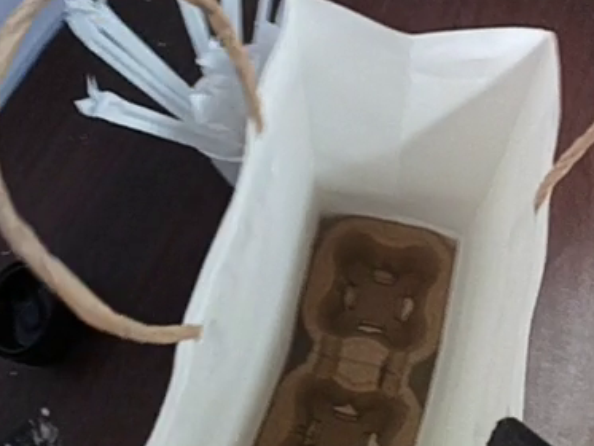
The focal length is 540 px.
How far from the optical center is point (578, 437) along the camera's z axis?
0.357 metres

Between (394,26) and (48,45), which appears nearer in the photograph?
(394,26)

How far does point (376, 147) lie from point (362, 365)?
0.523 feet

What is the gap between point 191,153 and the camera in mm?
496

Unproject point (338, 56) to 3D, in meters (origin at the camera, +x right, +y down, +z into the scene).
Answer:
(0.018, -0.070, 0.218)

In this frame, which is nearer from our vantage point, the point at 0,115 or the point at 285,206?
the point at 285,206

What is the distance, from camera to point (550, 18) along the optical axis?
50.9cm

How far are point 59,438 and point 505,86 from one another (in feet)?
1.398

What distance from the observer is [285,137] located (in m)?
0.235

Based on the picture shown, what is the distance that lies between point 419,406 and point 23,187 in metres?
0.434

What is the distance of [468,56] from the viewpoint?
0.653 ft

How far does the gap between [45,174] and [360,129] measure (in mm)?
378

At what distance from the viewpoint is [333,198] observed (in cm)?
37.4

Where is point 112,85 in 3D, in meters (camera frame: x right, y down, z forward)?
(-0.200, -0.148, 0.543)

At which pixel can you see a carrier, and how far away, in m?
[360, 368], 0.360 m

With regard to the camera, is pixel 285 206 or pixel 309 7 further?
pixel 285 206

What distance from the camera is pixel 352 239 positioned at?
400 mm

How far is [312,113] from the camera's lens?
26.9 centimetres
